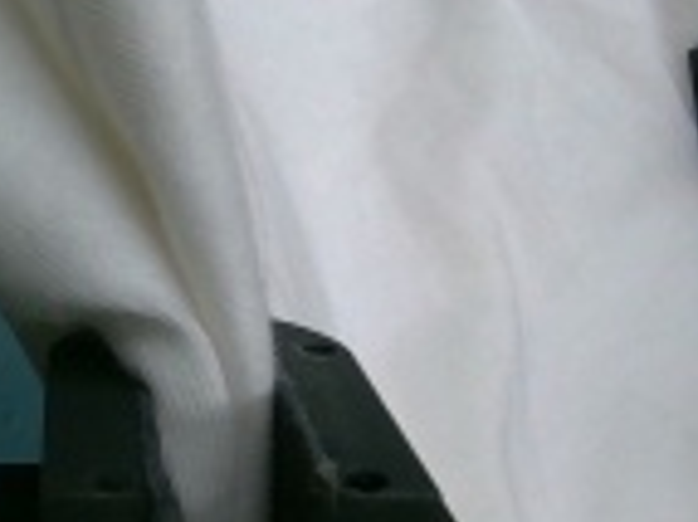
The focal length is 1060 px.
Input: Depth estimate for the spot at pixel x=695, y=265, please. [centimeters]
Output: The depth is 20.5 cm.
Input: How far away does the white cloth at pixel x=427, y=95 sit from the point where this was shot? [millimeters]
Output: 177 mm, roughly.
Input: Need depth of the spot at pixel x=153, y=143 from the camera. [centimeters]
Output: The camera is 8.8 cm from the spot at pixel x=153, y=143.
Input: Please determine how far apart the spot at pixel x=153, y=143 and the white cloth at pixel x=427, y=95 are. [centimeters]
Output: roughly 9.4 cm
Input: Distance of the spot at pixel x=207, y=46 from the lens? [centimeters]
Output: Maybe 9.2 cm.
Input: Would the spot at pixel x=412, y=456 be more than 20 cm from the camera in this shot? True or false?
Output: false
